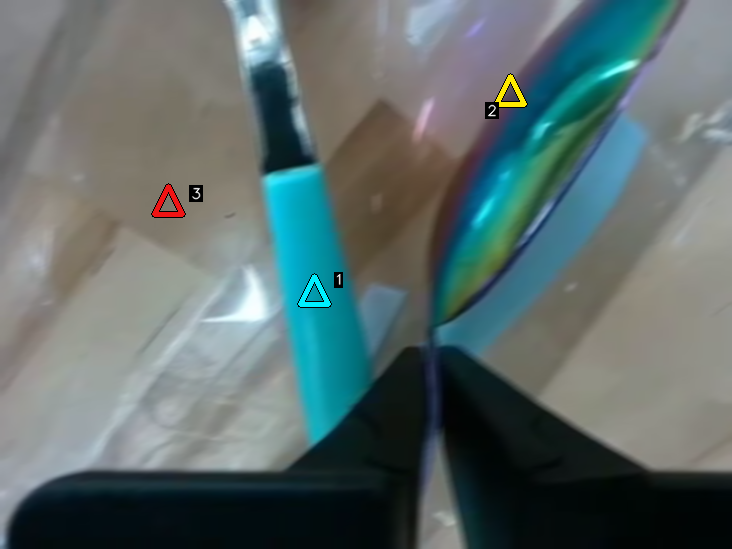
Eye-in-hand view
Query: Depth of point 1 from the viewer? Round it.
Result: 4 inches.
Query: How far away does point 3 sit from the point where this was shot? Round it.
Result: 4 inches.
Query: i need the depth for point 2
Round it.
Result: 4 inches.
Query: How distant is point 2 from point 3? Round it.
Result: 3 inches.
